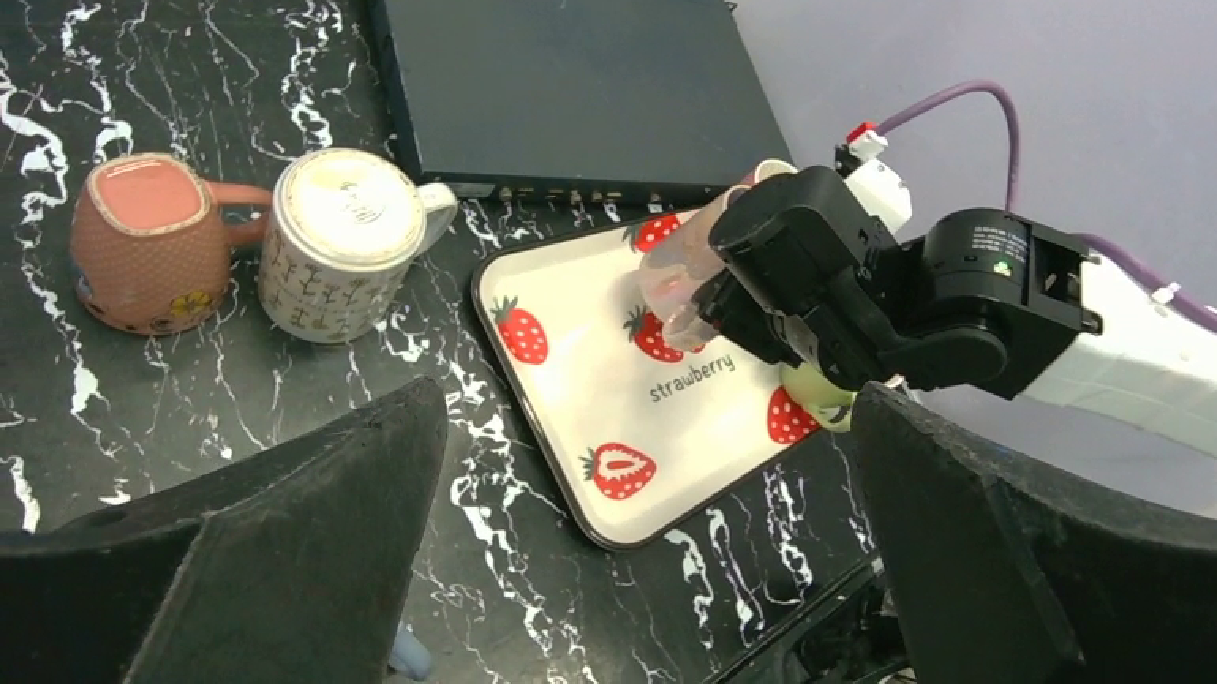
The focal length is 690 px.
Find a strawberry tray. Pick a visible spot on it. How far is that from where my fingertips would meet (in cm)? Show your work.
Where the fingertips would meet: at (646, 393), depth ≈ 14.9 cm
Strawberry tray: at (663, 422), depth ≈ 60.0 cm
Forward = object depth − fingertip depth = 60.0 − 14.9 = 45.1 cm
Right of the fingertips ≈ 0.7 cm
Down from the fingertips ≈ 8.0 cm
Straight-line distance = √(forward² + right² + down²) = √(45.1² + 0.7² + 8.0²) = 45.8 cm
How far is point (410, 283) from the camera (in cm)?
53.2
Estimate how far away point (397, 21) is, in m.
0.57
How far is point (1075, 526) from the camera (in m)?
0.07
